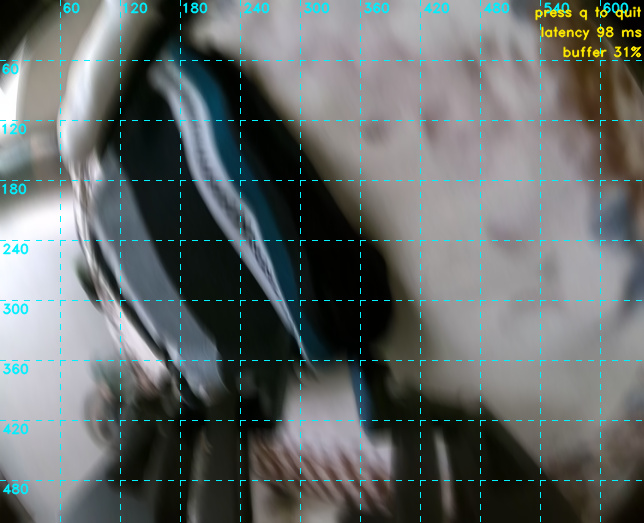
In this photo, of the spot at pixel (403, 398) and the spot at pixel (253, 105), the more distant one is the spot at pixel (253, 105).
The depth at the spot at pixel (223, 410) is 61mm.
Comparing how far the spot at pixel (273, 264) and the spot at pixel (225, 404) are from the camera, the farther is the spot at pixel (273, 264).
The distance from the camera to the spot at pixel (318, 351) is 104mm.
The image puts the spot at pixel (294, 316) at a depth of 100mm.
